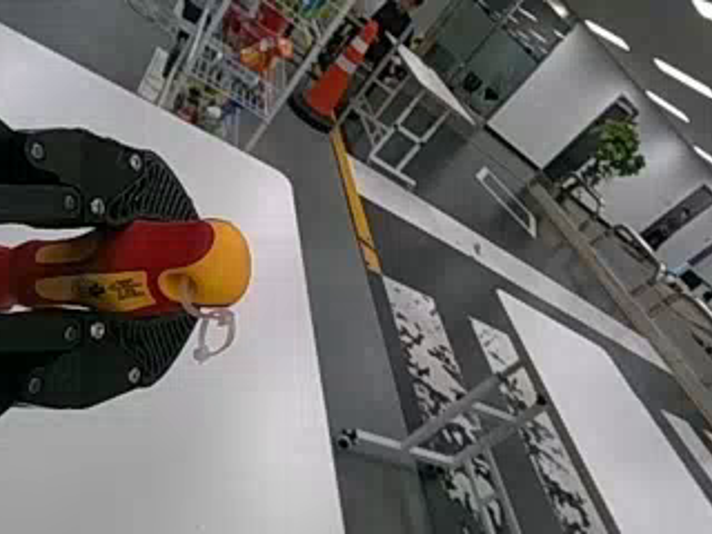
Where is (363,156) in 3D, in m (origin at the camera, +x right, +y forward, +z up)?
(0.057, 3.773, 0.860)

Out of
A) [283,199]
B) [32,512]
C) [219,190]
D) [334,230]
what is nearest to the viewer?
[32,512]

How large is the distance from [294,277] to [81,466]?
42.9 centimetres

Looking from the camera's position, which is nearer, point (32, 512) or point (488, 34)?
point (32, 512)

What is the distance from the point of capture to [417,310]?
103.87 inches

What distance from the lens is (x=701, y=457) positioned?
161.71 inches

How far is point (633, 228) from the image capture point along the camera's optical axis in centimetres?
725.1

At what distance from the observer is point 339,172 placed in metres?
3.29

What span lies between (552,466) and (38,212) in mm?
2749

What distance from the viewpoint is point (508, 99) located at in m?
7.07

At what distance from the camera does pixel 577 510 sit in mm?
2289

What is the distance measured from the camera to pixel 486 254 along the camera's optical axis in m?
4.09

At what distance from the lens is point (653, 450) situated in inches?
50.27

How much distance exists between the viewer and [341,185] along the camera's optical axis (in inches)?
124.11

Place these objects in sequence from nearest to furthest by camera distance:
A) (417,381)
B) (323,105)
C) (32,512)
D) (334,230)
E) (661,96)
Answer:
(32,512), (417,381), (334,230), (323,105), (661,96)

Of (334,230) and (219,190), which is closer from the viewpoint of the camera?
(219,190)

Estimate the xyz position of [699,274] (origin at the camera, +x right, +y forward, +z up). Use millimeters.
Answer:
(4966, 7049, -113)

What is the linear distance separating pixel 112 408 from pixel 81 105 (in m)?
0.51

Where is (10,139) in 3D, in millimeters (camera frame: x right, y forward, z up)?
(-87, 119, 32)

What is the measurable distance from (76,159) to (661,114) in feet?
26.75

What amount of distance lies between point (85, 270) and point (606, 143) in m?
7.99

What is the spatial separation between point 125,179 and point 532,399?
2.97 metres
